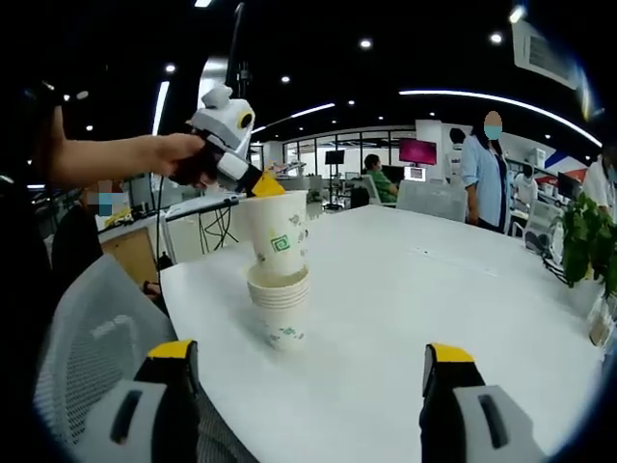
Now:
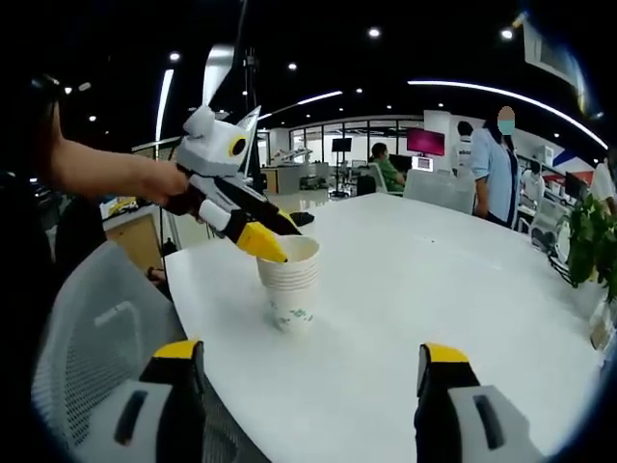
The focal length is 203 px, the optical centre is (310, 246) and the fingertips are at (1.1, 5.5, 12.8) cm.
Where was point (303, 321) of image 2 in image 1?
[293, 339]
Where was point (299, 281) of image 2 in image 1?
[289, 299]
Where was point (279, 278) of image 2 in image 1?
[268, 297]
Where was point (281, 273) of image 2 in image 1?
[270, 292]
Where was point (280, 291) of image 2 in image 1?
[270, 310]
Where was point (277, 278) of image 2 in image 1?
[267, 297]
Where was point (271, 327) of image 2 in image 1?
[263, 343]
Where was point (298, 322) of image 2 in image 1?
[288, 340]
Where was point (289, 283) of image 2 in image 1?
[279, 301]
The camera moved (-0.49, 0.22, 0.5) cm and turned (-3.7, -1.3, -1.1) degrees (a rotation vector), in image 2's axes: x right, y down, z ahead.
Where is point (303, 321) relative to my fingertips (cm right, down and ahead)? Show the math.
Match in image 1: (293, 339)
Lens distortion: small
Without the rotation = (293, 339) rotated by (3.7, 1.3, 1.1) degrees = (296, 323)
Parallax in x = 296 − 303 = -7 px, too small to triangulate
Estimated depth ≈ 23.8 cm
Right of the camera ≈ -0.8 cm
Down from the camera ≈ 9.3 cm
Offset = (right, down, depth) − fingertips = (-0.8, 9.3, 23.8) − (1.1, 5.5, 12.8) = (-1.9, 3.8, 11.0) cm
Between the fingers? no
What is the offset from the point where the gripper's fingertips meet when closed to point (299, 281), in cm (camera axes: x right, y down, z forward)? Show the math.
Match in image 1: (289, 299)
Lens distortion: small
Without the rotation = (289, 299) rotated by (3.7, 1.3, 1.1) degrees = (293, 285)
Parallax in x = 293 − 299 = -6 px, too small to triangulate
Estimated depth ≈ 20.2 cm
Right of the camera = (x − centre x) × depth / focal length = (299 − 310) × 20.2 / 203 = -1.1 cm
Down from the camera = (y − centre y) × depth / focal length = (281 − 246) × 20.2 / 203 = 3.5 cm
Offset = (right, down, depth) − fingertips = (-1.1, 3.5, 20.2) − (1.1, 5.5, 12.8) = (-2.2, -2.0, 7.4) cm
Between the fingers? no
